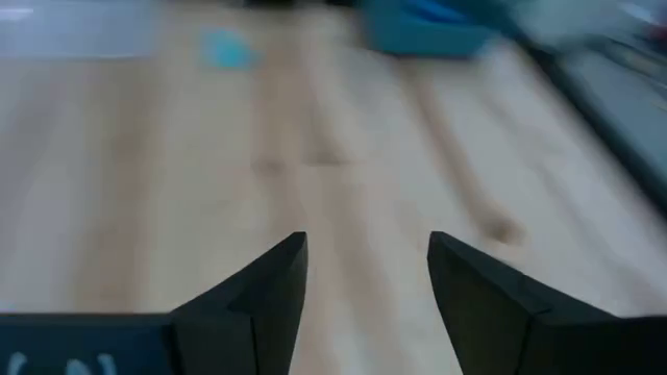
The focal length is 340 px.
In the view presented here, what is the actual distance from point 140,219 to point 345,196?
0.16 meters

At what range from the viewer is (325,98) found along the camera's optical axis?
1.204 feet

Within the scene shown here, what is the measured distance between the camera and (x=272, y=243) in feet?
0.86

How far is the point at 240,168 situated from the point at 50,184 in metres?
0.14

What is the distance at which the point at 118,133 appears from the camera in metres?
0.29

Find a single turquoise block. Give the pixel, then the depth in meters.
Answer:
(225, 49), 0.383 meters

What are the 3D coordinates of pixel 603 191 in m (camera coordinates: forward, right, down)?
(0.365, 0.287, 0.002)

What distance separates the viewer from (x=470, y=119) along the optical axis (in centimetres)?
39.2

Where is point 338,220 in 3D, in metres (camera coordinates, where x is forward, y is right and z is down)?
(0.285, 0.000, 0.026)

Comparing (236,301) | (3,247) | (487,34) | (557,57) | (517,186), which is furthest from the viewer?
(557,57)

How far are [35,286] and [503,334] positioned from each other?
27.4 cm

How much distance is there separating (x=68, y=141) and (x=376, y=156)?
0.879 ft

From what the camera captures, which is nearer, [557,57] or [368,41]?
[368,41]

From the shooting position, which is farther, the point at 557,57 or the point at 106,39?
the point at 557,57

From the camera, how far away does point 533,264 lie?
29.5cm

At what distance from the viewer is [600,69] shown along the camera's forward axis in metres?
0.53

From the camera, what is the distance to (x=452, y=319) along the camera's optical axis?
0.09m

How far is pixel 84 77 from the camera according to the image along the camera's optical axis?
0.32 metres
